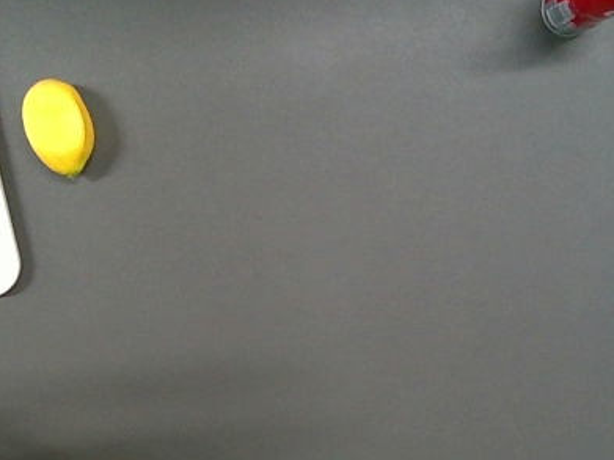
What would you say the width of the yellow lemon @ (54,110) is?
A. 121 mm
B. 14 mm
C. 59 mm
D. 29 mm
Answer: C
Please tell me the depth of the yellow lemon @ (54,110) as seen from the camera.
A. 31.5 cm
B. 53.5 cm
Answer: B
